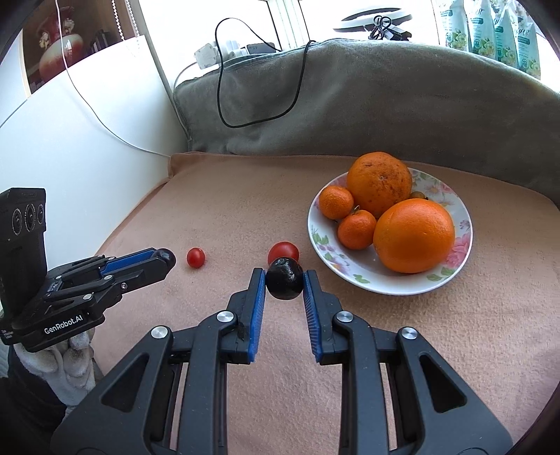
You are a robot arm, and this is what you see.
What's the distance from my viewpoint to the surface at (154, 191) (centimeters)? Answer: 44.5 centimeters from the camera.
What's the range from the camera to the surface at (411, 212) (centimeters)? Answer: Approximately 15.0 centimeters.
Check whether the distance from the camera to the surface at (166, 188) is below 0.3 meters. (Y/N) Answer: N
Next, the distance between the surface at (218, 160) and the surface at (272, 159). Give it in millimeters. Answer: Close to 139 millimeters.
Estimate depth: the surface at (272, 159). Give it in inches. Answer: Somewhere near 15.1 inches.
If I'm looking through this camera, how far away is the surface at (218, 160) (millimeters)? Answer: The surface at (218, 160) sits about 447 millimeters away.
